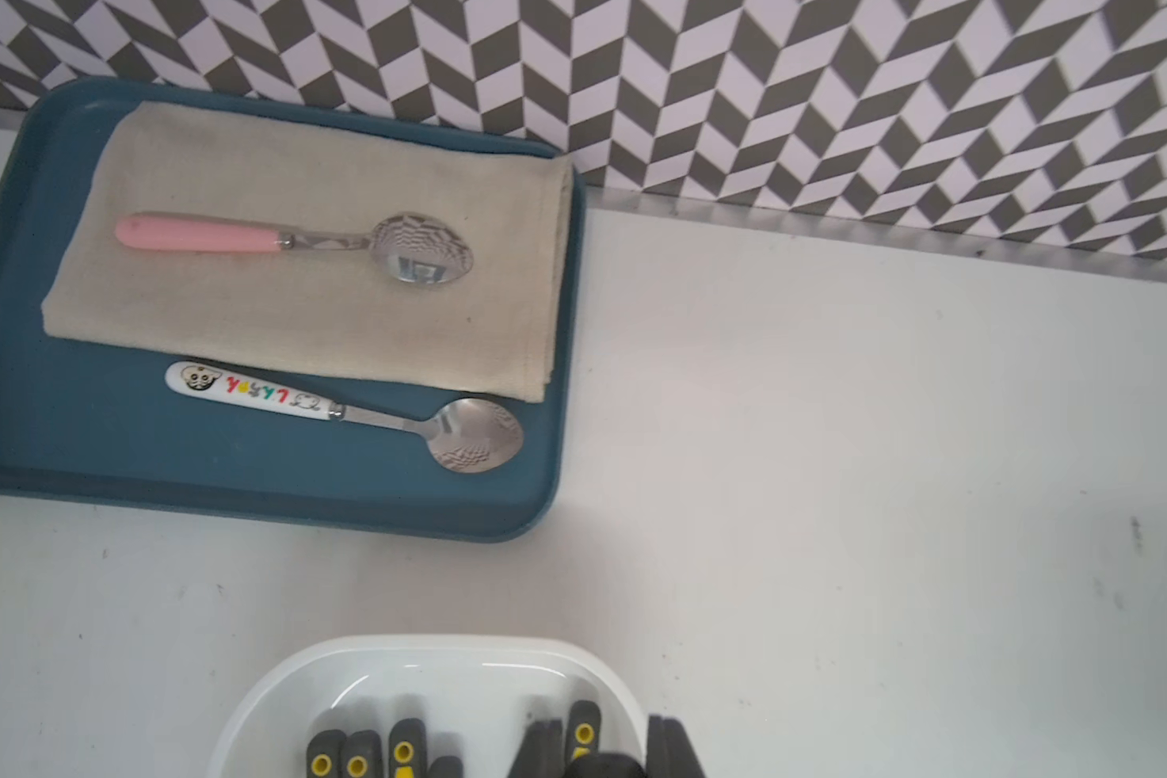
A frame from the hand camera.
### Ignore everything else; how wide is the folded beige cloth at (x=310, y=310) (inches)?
Somewhere near 5.6 inches.

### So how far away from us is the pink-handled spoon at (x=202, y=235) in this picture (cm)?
Maybe 29.2 centimeters.

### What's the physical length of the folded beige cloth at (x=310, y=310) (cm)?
around 26.7 centimeters

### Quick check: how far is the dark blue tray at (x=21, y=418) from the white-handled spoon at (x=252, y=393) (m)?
approx 0.125 meters

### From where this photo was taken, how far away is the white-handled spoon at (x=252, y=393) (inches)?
It's 10.9 inches away.

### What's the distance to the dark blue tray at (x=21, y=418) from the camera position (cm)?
Maybe 28.1 centimeters.

